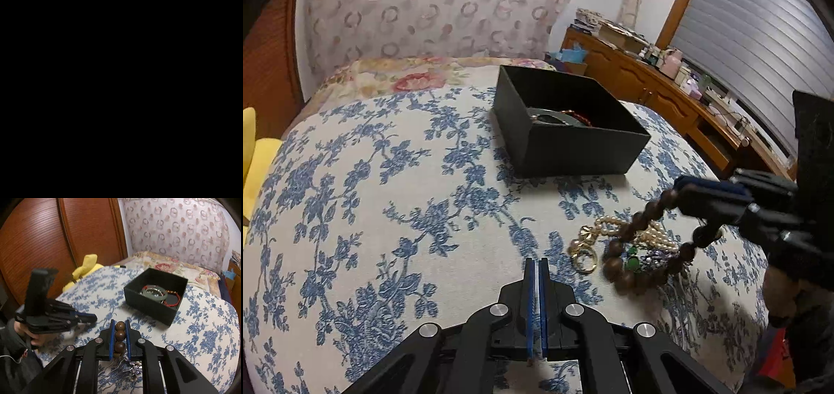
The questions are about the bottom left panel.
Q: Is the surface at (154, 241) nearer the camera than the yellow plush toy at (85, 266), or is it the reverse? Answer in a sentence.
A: The yellow plush toy at (85, 266) is closer.
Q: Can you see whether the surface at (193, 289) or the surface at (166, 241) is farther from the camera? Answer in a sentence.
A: The surface at (166, 241) is the more distant one.
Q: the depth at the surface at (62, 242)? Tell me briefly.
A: 61.5 centimetres or so.
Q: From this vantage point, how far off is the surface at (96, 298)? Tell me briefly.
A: Roughly 28.9 centimetres from the viewpoint.
